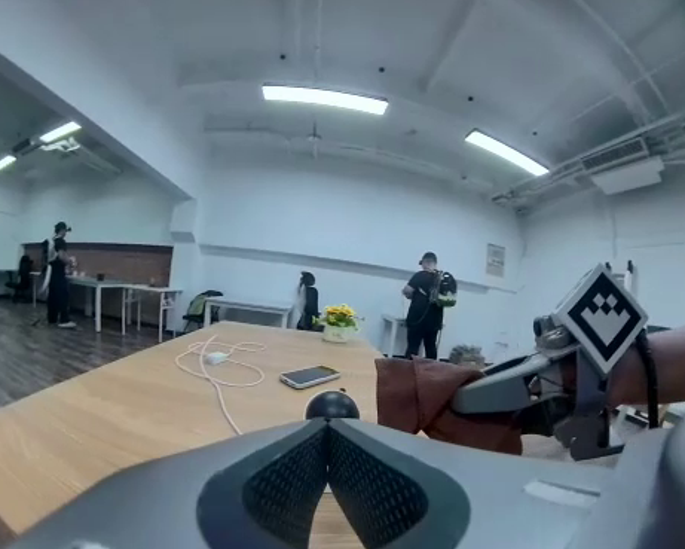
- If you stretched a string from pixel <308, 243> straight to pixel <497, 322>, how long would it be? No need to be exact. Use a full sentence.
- The estimated distance from pixel <497, 322> to pixel <308, 243> is 361 cm.
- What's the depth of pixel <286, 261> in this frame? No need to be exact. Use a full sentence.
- The distance between the camera and pixel <286, 261> comes out to 330 cm.
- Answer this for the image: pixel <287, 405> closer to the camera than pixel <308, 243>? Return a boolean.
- True
